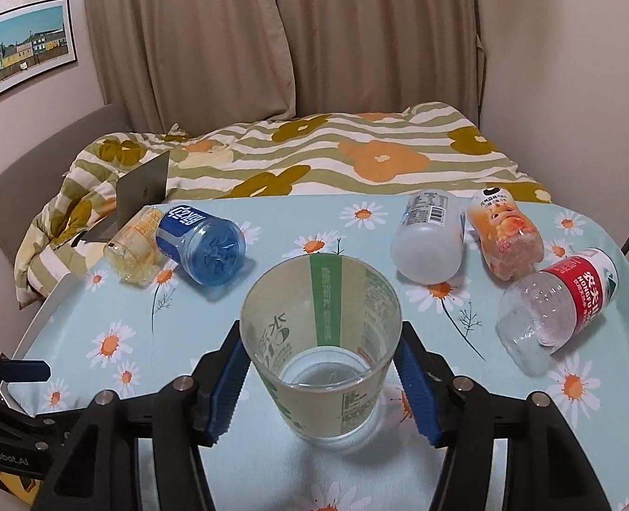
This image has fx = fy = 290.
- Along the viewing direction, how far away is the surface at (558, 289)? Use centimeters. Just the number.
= 14.4
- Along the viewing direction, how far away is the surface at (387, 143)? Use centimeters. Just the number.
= 93.5
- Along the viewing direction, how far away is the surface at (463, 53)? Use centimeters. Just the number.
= 103.1
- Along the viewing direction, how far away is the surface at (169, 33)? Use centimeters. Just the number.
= 108.4
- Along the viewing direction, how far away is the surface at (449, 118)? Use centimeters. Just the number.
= 103.2
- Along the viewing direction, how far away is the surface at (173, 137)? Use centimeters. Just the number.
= 146.7
